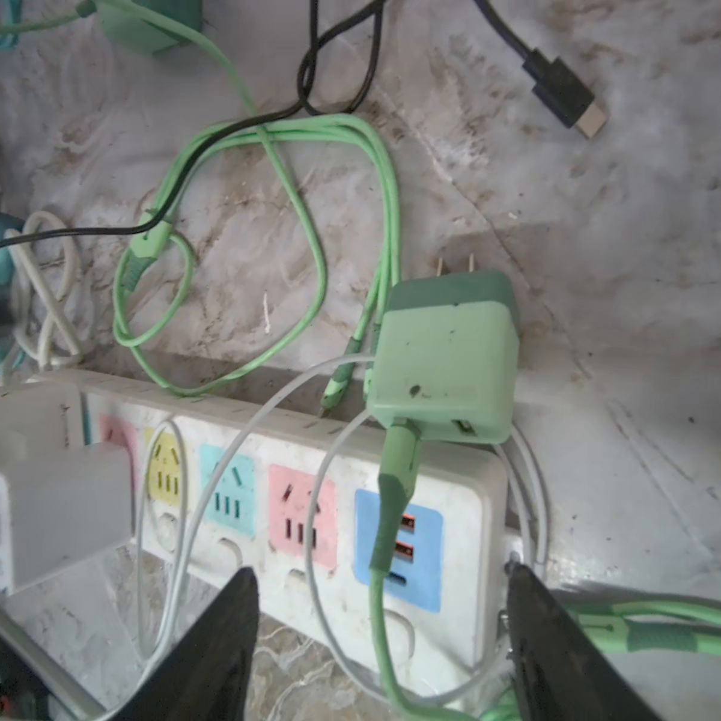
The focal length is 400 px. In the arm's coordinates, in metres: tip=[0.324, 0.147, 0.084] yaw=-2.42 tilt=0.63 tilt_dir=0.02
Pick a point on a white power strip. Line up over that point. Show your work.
White power strip: pixel (446, 589)
Spot straight below the gripper: (444, 520)
Offset right in the image ≈ 0.000 m
Offset up in the image ≈ -0.023 m
Image right, in the arm's axes = (cos(yaw), sin(yaw)) = (cos(-2.42), sin(-2.42)) = (-0.751, -0.661)
Image up, in the arm's axes = (-sin(yaw), cos(yaw)) = (0.661, -0.751)
Move = offset right × image right + offset up × image up = 0.000 × (-0.751, -0.661) + (-0.023) × (0.661, -0.751) = (-0.015, 0.017) m
Target = tip + move = (0.324, 0.147) + (-0.015, 0.017) = (0.309, 0.164) m
Length of the move = √((-0.015)² + 0.017²) = 0.023 m
Lined up already (within 0.02 m)? 0.023 ≥ 0.02, so no
